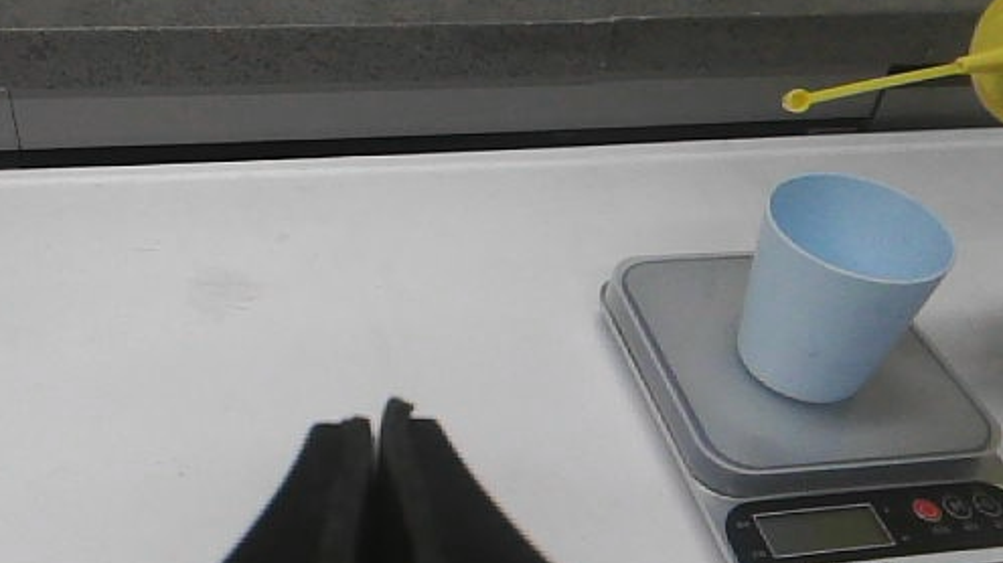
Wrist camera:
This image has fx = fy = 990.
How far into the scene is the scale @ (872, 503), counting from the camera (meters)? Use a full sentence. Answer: The estimated depth of the scale @ (872, 503) from the camera is 0.428 m.
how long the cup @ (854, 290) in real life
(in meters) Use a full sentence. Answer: Tip to tip, the cup @ (854, 290) measures about 0.101 m.
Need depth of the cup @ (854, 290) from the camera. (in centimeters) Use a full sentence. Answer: The cup @ (854, 290) is at a depth of 39.7 cm.
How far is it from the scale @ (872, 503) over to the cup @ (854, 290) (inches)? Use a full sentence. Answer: The direct distance between the scale @ (872, 503) and the cup @ (854, 290) works out to 3.9 in.
